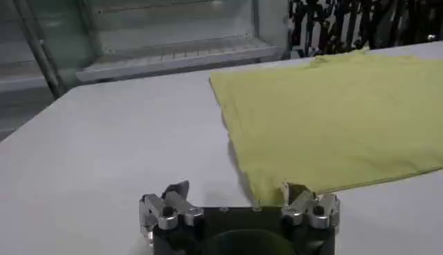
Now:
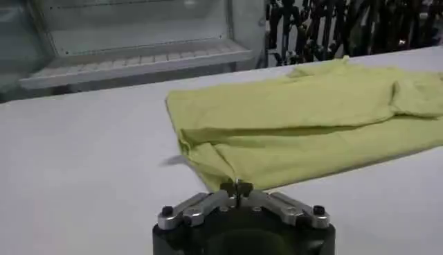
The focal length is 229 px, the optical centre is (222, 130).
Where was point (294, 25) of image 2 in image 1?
[317, 22]
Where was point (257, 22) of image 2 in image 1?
[280, 20]
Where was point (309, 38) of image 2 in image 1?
[333, 34]
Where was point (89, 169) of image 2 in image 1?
[150, 127]
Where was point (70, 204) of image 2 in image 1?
[142, 145]
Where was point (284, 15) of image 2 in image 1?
[308, 13]
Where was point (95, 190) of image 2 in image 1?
[157, 138]
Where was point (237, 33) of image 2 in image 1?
[262, 31]
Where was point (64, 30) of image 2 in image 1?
[109, 30]
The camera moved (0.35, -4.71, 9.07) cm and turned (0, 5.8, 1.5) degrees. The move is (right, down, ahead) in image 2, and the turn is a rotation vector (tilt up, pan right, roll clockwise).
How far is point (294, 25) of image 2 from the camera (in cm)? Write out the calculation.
Same point in image 1: (317, 22)
Lens distortion: small
Without the rotation = (317, 22) rotated by (0, -5.8, -1.5) degrees = (288, 24)
Parallax in x = 288 - 294 = -6 px, too small to triangulate
Depth by eye ~ 106.1 cm
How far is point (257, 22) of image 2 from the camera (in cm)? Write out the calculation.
Same point in image 1: (280, 20)
Lens distortion: small
Without the rotation = (280, 20) rotated by (0, -5.8, -1.5) degrees = (253, 21)
Parallax in x = 253 - 257 = -4 px, too small to triangulate
Depth by eye ~ 91.9 cm
